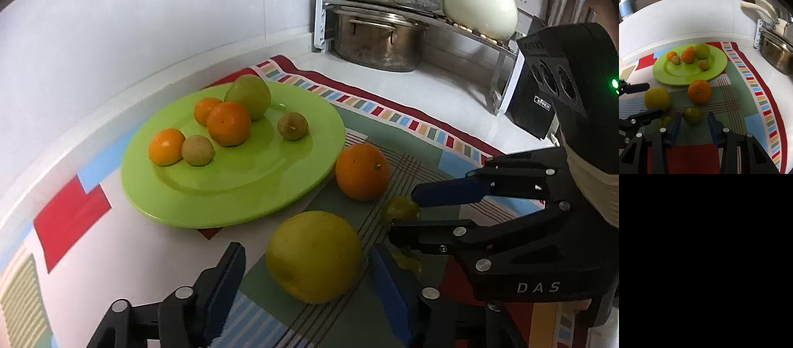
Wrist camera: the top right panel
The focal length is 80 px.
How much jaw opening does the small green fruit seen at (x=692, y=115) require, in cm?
2.7 centimetres.
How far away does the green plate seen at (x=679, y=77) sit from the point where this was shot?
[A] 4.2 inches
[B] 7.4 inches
[B]
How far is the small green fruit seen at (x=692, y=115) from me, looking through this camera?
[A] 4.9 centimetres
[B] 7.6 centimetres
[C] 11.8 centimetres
[C]
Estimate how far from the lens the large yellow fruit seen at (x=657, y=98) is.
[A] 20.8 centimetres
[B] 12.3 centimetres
[B]
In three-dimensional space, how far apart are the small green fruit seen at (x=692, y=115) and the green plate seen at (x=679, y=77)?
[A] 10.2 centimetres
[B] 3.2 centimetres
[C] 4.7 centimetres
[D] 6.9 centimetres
[A]
